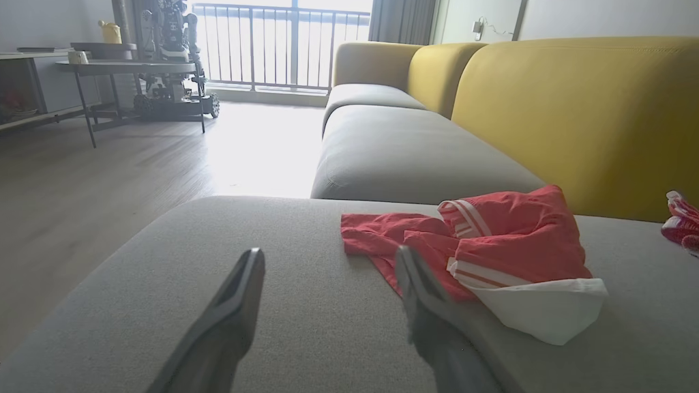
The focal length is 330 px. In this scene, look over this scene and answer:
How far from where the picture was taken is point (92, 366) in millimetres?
231

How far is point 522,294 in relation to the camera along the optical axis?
276 millimetres

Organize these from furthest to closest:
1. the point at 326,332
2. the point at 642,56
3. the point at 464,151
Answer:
the point at 464,151
the point at 642,56
the point at 326,332

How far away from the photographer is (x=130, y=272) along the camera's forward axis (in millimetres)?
346

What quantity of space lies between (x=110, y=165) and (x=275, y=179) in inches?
35.79

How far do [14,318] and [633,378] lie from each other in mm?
1169

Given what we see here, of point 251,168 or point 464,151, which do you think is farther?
point 251,168

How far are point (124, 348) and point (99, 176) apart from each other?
5.622 ft

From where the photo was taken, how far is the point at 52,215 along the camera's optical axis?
47.13 inches

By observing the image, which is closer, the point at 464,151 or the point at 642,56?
the point at 642,56

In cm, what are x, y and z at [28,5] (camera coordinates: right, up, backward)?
(-224.7, 136.0, -222.1)

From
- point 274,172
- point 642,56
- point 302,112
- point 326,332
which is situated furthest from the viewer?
point 302,112

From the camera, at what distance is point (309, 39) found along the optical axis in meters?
3.901

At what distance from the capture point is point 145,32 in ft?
8.620

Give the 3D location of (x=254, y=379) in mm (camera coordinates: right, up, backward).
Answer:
(-71, -136, -234)

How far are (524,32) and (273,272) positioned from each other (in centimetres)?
196.7

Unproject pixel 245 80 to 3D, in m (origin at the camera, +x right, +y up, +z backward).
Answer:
(-1.233, 1.376, -4.045)

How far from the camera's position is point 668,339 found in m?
0.299

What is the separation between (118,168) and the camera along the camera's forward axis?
5.519 ft

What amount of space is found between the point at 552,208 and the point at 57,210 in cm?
163.5

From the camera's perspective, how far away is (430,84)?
6.979ft

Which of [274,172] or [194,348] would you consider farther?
[274,172]

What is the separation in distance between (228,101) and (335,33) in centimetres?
144.3
